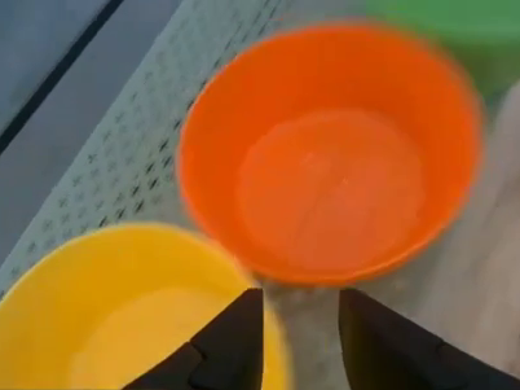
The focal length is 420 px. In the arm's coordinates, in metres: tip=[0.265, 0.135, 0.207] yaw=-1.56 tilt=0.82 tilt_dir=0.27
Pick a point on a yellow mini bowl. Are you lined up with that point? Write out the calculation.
Yellow mini bowl: pixel (109, 325)
Spot straight below the gripper: (361, 387)
Error right in the picture ≈ -0.102 m
Error up in the picture ≈ 0.016 m
Picture right, in the arm's axes = (cos(yaw), sin(yaw)) = (cos(-1.56), sin(-1.56)) = (0.011, -1.000)
Picture up, in the arm's axes = (-sin(yaw), cos(yaw)) = (1.000, 0.011)
Move = error right × picture right + error up × picture up = -0.102 × (0.011, -1.000) + 0.016 × (1.000, 0.011) = (0.015, 0.102) m
New position = tip + move = (0.265, 0.135) + (0.015, 0.102) = (0.280, 0.237) m
Length of the move = √(0.015² + 0.102²) = 0.103 m
Lined up (within 0.02 m)? 0.103 ≥ 0.02, so no
